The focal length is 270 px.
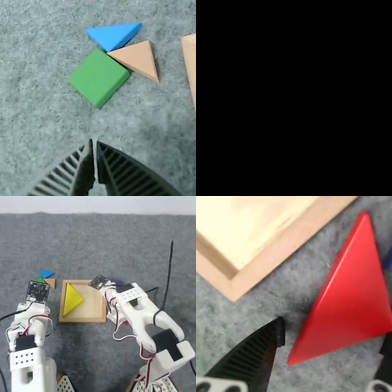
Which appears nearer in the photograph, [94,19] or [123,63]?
[123,63]

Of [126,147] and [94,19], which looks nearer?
[126,147]

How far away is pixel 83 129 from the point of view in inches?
7.85

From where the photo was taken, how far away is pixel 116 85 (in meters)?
0.197

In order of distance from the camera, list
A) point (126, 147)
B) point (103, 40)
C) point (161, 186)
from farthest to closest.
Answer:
point (103, 40) → point (126, 147) → point (161, 186)

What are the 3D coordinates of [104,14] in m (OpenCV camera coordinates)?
(0.006, -0.073, 0.236)

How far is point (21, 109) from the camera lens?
0.741ft

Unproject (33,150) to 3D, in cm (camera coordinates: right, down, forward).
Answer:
(-4.9, 3.9, 20.8)

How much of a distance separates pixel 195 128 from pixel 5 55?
0.588 feet

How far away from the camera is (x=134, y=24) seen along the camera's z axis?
21.0 cm

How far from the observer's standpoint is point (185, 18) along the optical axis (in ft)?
0.679

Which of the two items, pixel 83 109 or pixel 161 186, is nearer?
pixel 161 186

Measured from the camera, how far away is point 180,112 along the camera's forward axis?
17.9 cm

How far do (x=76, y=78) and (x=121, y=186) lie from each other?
0.127 metres

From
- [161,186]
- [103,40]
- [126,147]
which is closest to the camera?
[161,186]

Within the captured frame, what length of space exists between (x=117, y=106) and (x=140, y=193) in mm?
113

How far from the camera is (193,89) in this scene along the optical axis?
6.81 inches

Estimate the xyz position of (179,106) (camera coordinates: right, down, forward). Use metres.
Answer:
(0.056, 0.006, 0.181)

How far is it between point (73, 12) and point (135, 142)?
0.443 feet

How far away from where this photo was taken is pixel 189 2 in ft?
0.693

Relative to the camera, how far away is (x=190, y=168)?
16.3cm

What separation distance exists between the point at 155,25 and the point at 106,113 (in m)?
0.081

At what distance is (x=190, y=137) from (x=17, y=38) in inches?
7.11
